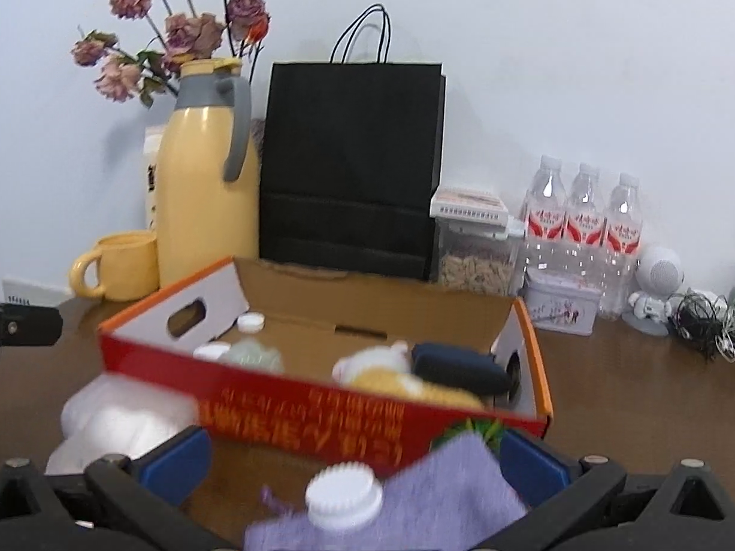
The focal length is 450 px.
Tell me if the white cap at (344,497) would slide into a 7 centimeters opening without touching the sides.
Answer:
yes
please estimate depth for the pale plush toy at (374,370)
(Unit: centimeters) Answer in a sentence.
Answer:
The pale plush toy at (374,370) has a depth from the camera of 30.6 centimeters.
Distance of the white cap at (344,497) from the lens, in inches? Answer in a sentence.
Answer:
In camera coordinates, the white cap at (344,497) has a depth of 8.4 inches.
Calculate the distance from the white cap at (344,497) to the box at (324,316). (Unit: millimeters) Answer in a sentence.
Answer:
distance from the white cap at (344,497) to the box at (324,316) is roughly 304 millimeters
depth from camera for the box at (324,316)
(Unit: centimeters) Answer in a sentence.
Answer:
The range from the camera to the box at (324,316) is 50.0 centimeters.
